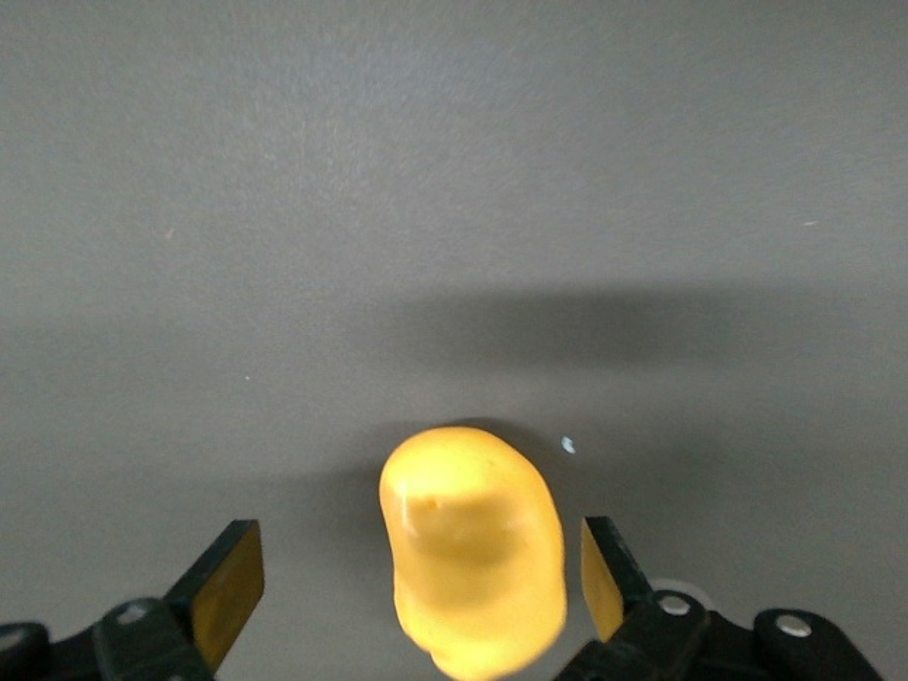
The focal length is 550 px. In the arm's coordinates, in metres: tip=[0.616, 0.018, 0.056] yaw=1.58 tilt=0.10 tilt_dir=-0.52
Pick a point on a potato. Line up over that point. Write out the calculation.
Potato: at (473, 554)
Where the gripper would land: (428, 532)
Offset right in the image ≈ 0.014 m
Offset up in the image ≈ -0.007 m
Image right, in the arm's axes = (cos(yaw), sin(yaw)) = (cos(1.58), sin(1.58)) = (-0.009, 1.000)
Image up, in the arm's axes = (-sin(yaw), cos(yaw)) = (-1.000, -0.009)
Move = offset right × image right + offset up × image up = 0.014 × (-0.009, 1.000) + (-0.007) × (-1.000, -0.009) = (0.007, 0.014) m
New position = tip + move = (0.616, 0.018) + (0.007, 0.014) = (0.623, 0.032) m
Distance to move = √(0.007² + 0.014²) = 0.016 m
Lined up to begin with (within 0.02 m)? 0.016 < 0.02, so yes
